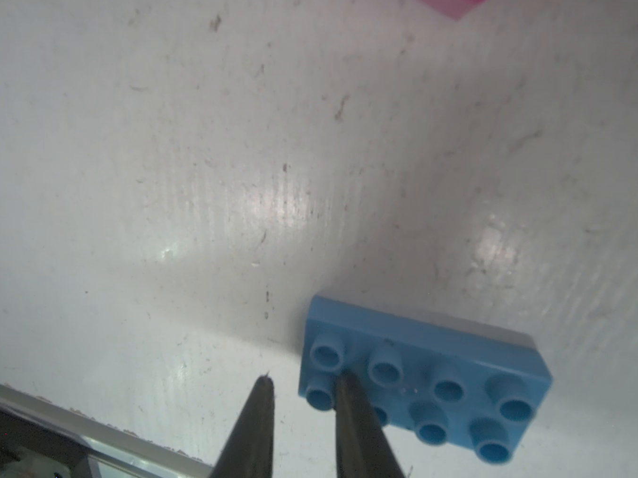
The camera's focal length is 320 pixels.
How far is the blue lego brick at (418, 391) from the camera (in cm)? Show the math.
Physical span ≈ 3.0 cm
Edge pixels: (409, 429), (435, 324)
Apparent span = √((435 - 409)² + (429 - 324)²) = 108 px
Distance from the camera = focal length · physical span / apparent span = 320 · 3.0 / 108 = 8.9 cm
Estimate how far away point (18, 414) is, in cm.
17.0
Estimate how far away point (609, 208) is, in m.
0.07
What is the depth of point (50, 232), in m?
0.12
